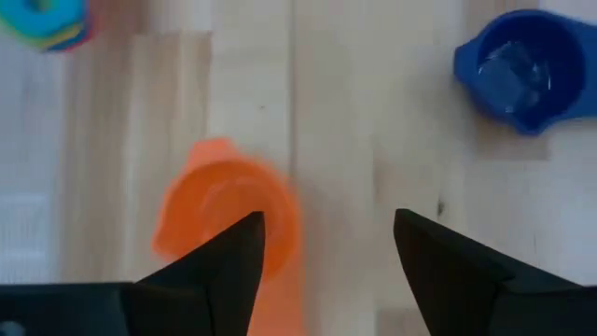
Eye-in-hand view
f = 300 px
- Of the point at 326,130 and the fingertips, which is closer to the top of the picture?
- The point at 326,130 is nearer the top of the picture than the fingertips.
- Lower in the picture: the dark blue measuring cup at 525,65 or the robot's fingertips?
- In the picture, the robot's fingertips appear lower than the dark blue measuring cup at 525,65.
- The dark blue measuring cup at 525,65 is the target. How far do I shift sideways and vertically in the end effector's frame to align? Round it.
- It's 4 inches to the right and 2 inches up in the gripper's frame.
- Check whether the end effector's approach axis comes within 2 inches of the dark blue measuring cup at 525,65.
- No.
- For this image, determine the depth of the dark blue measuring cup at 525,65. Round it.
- I'd estimate 6 inches.
